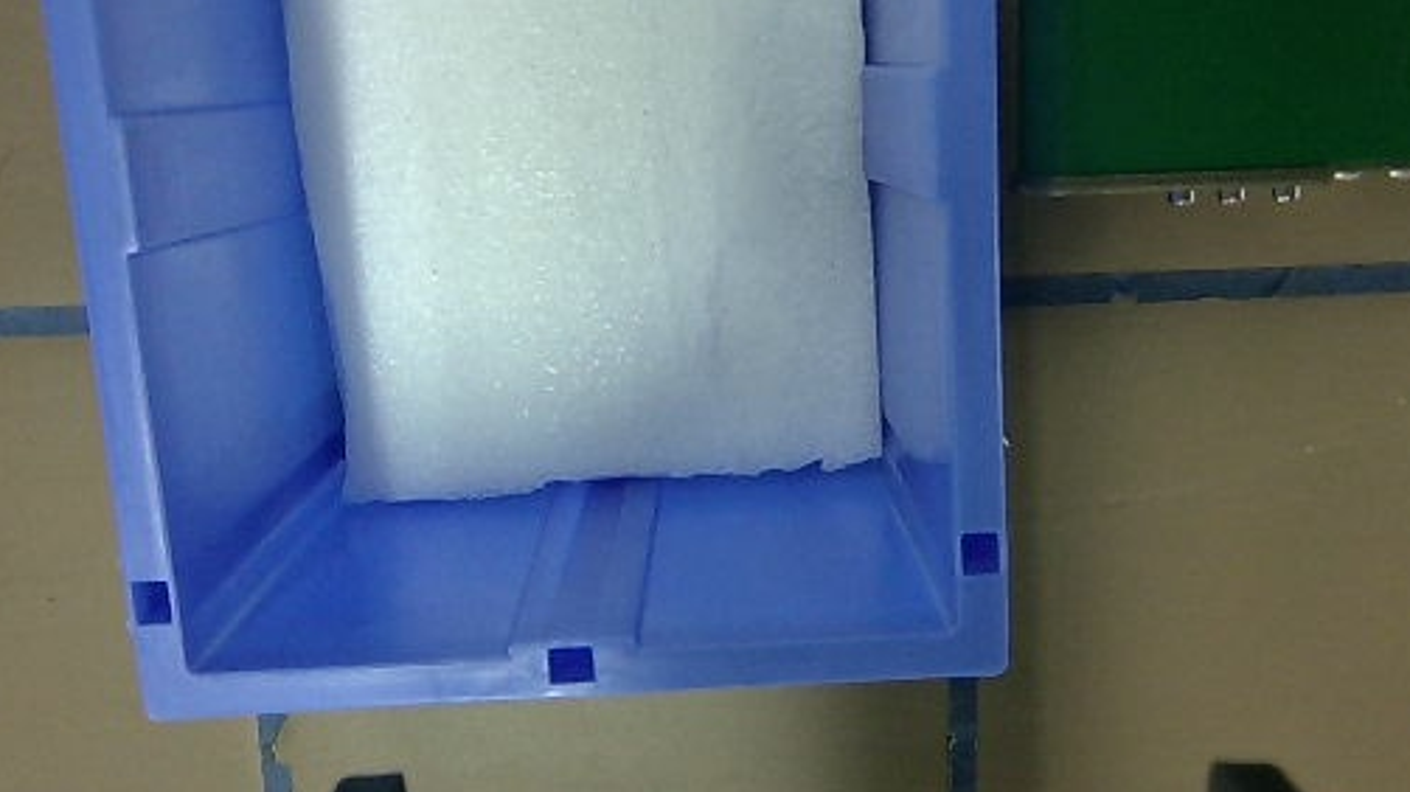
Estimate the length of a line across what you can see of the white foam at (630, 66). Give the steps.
Real size ≈ 16.6 cm
Opposite edges: (292, 78), (859, 58)
Apparent size = √((859 − 292)² + (78 − 58)²) = 567 px
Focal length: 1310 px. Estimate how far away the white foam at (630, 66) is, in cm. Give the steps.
Depth = focal length × real size ÷ apparent size = 1310 × 16.6 ÷ 567 = 38.4 cm
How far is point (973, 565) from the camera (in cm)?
30.6
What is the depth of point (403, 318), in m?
0.399
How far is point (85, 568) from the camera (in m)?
0.450
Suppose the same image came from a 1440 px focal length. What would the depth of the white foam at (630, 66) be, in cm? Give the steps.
Depth = focal length × real size ÷ apparent size = 1440 × 16.6 ÷ 567 = 42.2 cm
